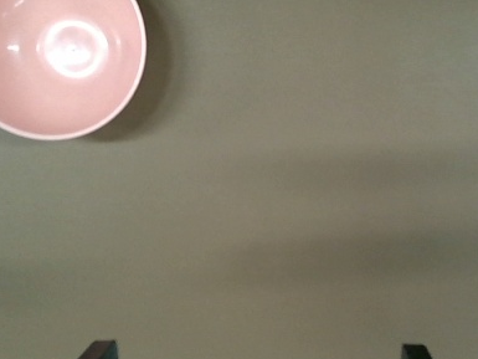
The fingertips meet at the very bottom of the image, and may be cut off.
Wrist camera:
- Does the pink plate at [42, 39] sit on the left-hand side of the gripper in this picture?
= Yes
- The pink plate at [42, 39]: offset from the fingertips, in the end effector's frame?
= 7.1 in left; 5.7 in up; 8.7 in forward
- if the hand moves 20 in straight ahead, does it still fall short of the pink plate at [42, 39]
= No
